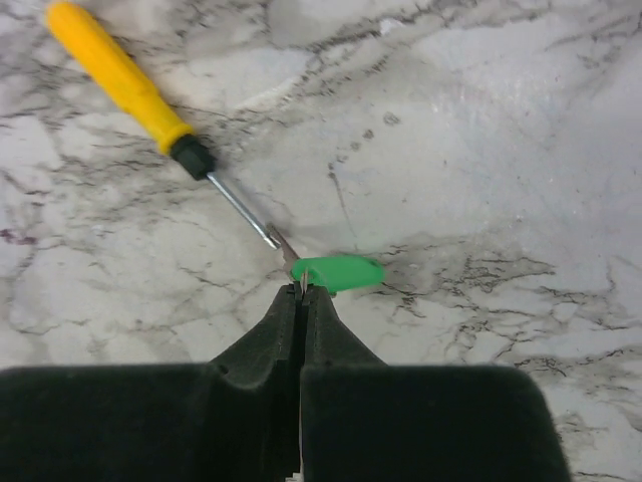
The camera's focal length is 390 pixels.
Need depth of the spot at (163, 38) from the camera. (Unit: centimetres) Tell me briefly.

The distance between the lens and the spot at (163, 38) is 18.1 cm.

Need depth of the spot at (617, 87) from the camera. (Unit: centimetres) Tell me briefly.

The distance between the lens and the spot at (617, 87) is 15.5 cm.

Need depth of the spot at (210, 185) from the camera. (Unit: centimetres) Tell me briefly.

The distance between the lens and the spot at (210, 185) is 19.6 cm.

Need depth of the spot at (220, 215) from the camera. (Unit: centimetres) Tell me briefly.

The distance between the lens and the spot at (220, 215) is 19.9 cm.

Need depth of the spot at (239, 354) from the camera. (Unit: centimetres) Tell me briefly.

The distance between the lens and the spot at (239, 354) is 8.2 cm.

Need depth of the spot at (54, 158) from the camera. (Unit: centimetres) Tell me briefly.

The distance between the lens and the spot at (54, 158) is 20.6 cm.

